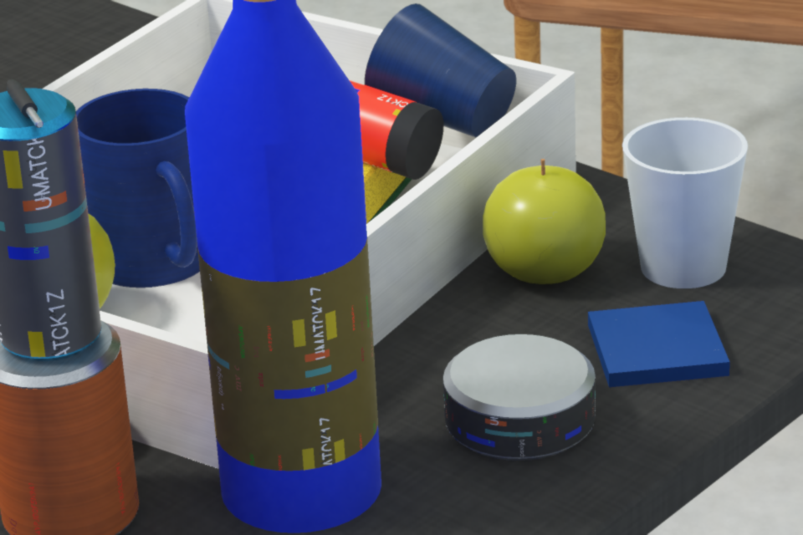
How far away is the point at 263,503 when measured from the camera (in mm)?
1348

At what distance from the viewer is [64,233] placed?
4.170 ft

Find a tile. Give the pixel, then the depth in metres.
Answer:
(657, 343), 1.485 metres

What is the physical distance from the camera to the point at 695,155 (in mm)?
1576

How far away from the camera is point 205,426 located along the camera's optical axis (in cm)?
140.0

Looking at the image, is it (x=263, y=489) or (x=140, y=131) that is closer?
(x=263, y=489)

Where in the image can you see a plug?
(23,102)

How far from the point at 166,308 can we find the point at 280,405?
264mm

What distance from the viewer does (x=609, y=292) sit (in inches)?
61.36

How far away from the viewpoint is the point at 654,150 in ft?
5.157

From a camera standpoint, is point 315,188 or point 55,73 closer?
point 315,188

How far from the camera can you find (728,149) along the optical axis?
1.558m

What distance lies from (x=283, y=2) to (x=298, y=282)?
14.3 cm

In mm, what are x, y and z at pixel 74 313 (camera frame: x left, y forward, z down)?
(167, 1294, 23)

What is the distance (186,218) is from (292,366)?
250 mm

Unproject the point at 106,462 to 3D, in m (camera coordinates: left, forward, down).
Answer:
(0.154, 1.328, 0.102)

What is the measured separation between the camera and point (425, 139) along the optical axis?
1.614 meters

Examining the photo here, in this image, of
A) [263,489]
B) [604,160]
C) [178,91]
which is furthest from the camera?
[604,160]

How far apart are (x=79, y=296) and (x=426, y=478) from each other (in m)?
0.228
